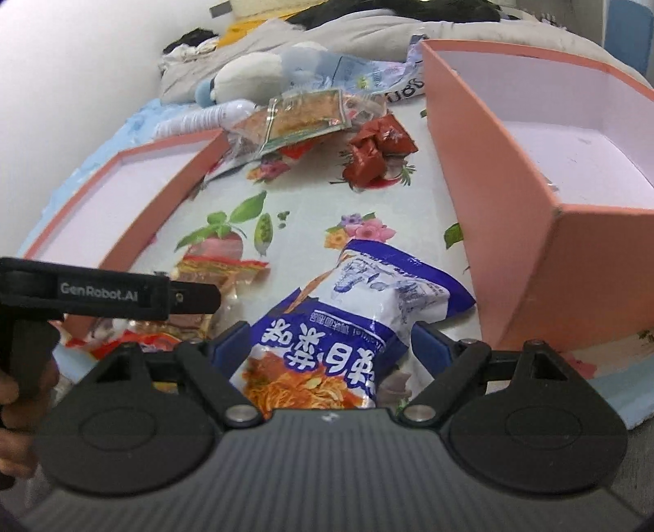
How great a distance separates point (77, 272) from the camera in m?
0.091

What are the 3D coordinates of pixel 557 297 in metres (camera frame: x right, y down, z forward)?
(0.095, 0.018, 0.101)

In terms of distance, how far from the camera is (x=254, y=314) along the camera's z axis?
0.705ft

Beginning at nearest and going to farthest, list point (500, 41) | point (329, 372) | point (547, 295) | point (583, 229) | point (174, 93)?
point (583, 229) < point (547, 295) < point (329, 372) < point (500, 41) < point (174, 93)

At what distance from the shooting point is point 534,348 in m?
0.077

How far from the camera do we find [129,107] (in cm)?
128.1

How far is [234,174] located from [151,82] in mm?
1708

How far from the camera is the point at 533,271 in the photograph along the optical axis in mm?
95

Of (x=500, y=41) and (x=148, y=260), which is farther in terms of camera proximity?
(x=500, y=41)

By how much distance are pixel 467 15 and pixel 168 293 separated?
0.898 m

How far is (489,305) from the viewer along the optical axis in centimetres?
15.4

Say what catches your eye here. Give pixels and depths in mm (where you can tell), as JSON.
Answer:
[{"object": "blue-and-white noodle bag", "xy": [348, 324], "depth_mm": 149}, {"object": "deep pink box", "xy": [543, 173]}, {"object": "plush toy", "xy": [261, 74], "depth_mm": 422}]

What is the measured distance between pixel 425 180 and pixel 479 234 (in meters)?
0.130

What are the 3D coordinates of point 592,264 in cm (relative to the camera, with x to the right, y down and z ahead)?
(9.8, 0.4, 8.3)

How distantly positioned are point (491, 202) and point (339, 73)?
432 mm

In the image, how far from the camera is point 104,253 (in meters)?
0.313

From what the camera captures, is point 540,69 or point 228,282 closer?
point 228,282

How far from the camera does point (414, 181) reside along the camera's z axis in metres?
0.288
